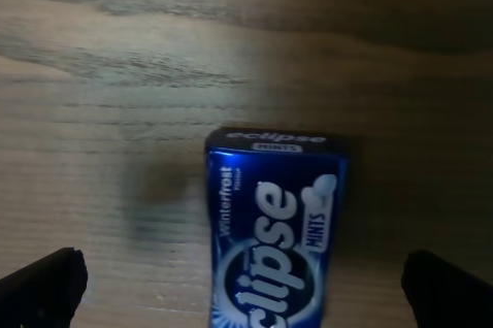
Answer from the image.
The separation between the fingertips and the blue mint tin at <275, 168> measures 2.7 centimetres.
